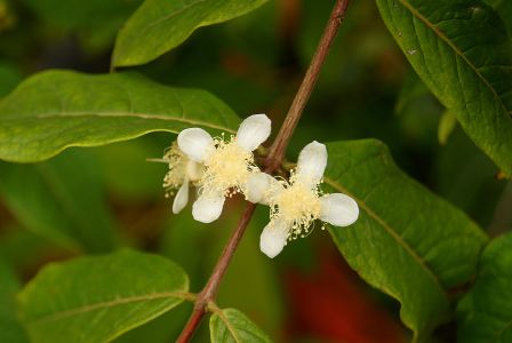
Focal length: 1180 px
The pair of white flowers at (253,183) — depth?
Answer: The depth is 20.2cm.
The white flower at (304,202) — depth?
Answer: The depth is 20.7cm.
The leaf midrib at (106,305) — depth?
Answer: The depth is 22.8cm.
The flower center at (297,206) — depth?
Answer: The depth is 20.7cm.
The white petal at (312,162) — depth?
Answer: The depth is 20.8cm.
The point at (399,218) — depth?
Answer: The depth is 22.0cm.
